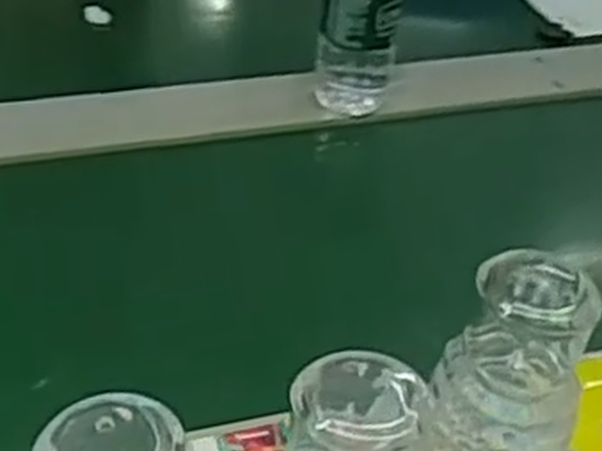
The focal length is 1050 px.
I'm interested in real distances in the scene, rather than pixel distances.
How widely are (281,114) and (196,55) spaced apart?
0.473m

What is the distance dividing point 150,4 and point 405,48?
0.364 meters

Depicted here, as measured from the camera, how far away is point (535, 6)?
113.0 centimetres

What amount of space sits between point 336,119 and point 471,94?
145 millimetres

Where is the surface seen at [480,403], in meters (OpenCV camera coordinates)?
(0.084, 0.083, 0.490)

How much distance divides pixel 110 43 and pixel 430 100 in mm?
439

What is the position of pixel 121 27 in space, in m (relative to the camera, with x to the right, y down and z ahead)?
(-0.210, -0.232, 1.223)

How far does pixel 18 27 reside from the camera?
116.3 cm

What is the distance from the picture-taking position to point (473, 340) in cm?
49.2

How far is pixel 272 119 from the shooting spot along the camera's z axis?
936 millimetres

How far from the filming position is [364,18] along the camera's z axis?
32.97 inches

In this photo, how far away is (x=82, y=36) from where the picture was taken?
47.02 inches

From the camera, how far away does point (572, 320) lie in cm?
46.7

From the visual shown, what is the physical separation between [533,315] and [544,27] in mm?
704

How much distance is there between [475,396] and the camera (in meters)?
0.491

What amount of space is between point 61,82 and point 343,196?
1.464 ft

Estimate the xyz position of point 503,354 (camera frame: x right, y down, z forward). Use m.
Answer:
(0.095, 0.061, 0.495)

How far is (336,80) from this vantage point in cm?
86.3
